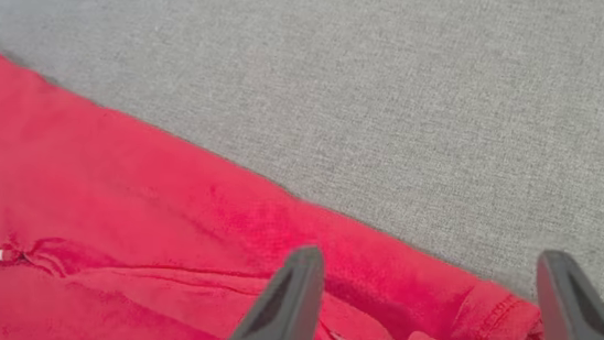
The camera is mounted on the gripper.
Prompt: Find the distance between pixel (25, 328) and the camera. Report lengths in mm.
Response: ~291 mm

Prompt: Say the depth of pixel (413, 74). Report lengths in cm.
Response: ~30.2 cm

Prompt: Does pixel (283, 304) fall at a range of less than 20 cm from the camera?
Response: Yep

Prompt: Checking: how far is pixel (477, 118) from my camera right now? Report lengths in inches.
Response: ~10.7 in

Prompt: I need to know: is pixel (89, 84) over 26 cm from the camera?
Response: Yep

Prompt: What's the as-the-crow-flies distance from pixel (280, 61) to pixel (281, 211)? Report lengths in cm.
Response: ~11.1 cm

